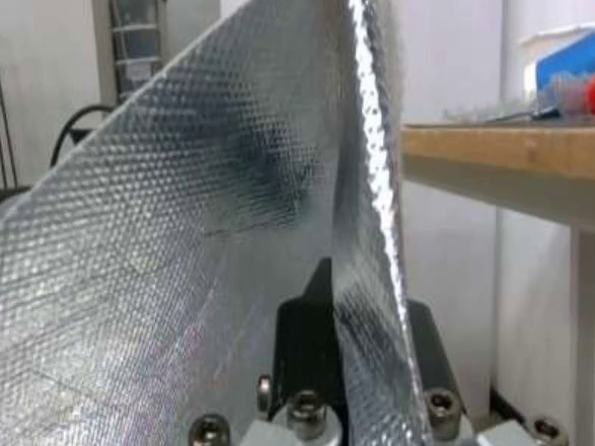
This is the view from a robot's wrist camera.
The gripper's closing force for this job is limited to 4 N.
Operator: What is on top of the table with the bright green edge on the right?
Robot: The table's edge is actually a wood-like tan or orange-brown, not green, and some blue, red and clear items sit on it.
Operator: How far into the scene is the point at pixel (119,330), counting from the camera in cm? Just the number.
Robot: 16.0
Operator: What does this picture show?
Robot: A shiny silver, textured sheet-like material fills much of the view in front of a dark gripper, with a table edge on the right and pale walls and shelving behind.
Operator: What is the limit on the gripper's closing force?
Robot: 4 N
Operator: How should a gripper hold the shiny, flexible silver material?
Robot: Gently, pinching it by a fold or edge
